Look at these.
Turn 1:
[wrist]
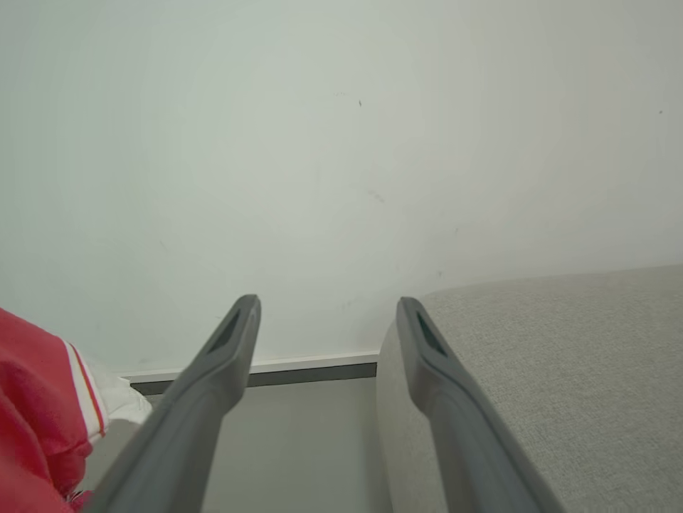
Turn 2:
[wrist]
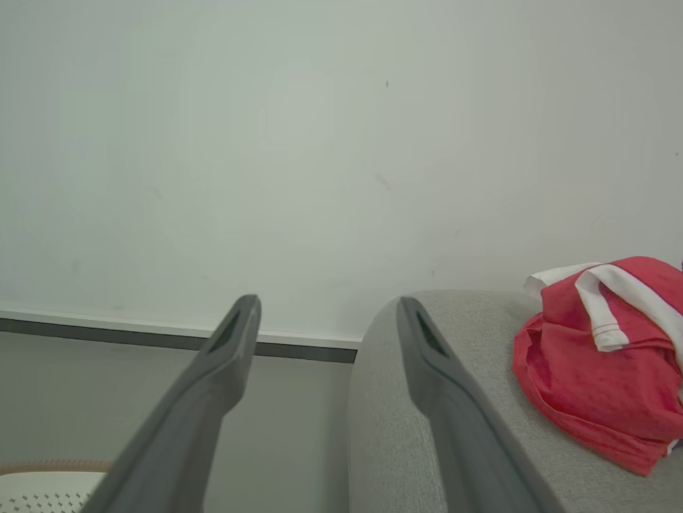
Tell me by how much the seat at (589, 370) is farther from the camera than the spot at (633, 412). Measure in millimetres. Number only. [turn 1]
46
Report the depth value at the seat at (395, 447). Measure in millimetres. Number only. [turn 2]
302
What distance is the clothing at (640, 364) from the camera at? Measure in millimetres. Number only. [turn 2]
233
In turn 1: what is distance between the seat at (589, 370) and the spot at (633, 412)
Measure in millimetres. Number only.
49
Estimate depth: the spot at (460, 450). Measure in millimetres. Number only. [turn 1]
63
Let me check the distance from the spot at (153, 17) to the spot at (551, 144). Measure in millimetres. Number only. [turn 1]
721
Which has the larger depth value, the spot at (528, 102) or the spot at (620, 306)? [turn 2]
spot at (528, 102)
